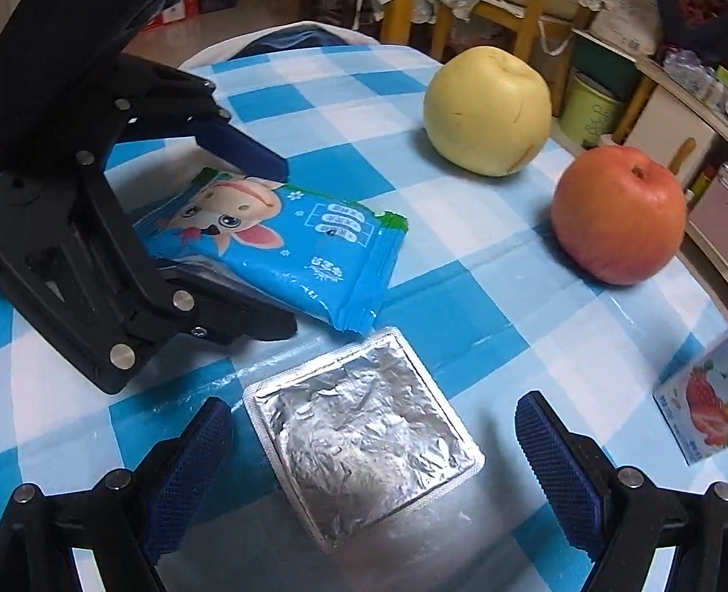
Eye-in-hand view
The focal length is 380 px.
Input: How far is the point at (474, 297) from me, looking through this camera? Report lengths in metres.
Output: Estimated at 0.166 metres.
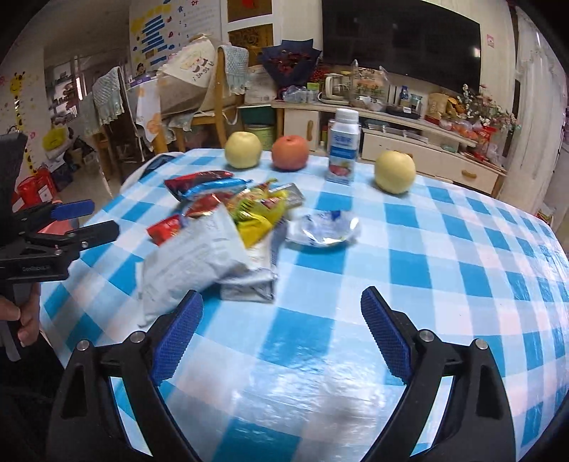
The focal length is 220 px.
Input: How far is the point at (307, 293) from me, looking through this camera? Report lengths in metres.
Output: Estimated at 0.214 metres.
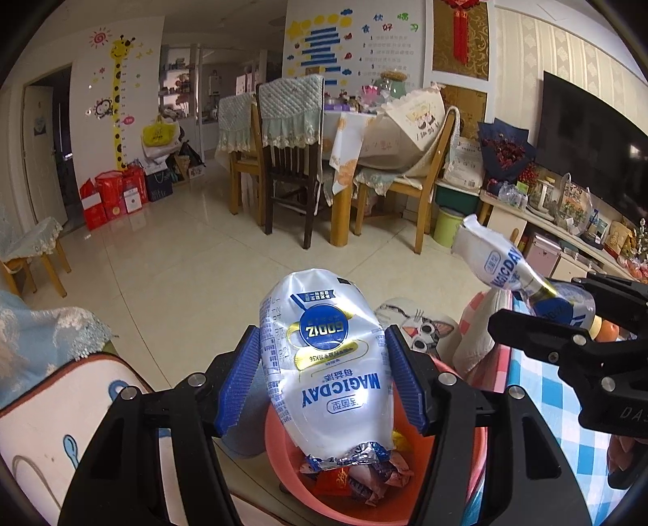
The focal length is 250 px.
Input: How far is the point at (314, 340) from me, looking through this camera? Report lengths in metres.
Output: Estimated at 0.107 metres.
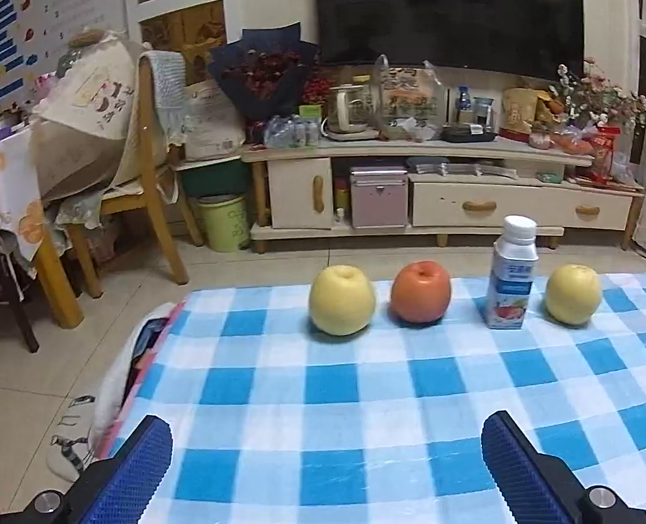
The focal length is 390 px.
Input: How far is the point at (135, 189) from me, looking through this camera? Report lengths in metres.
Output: Estimated at 1.290 metres.
